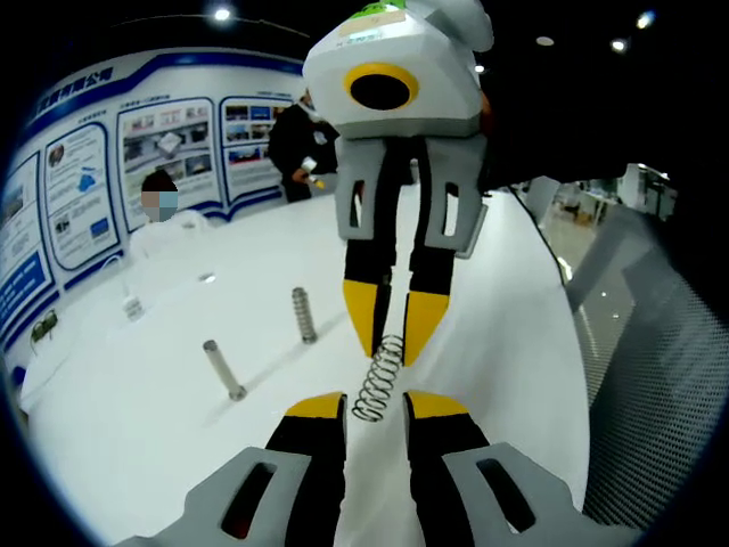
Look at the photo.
| camera distance point (262, 225) minus point (292, 267) | 37.0 cm. |
| larger camera distance point (186, 156) or point (475, 187) | Point (186, 156). |
| d(point (411, 227), point (262, 225)) | 52.2 cm. |
| dist point (186, 156) to point (513, 394) | 236.5 cm. |
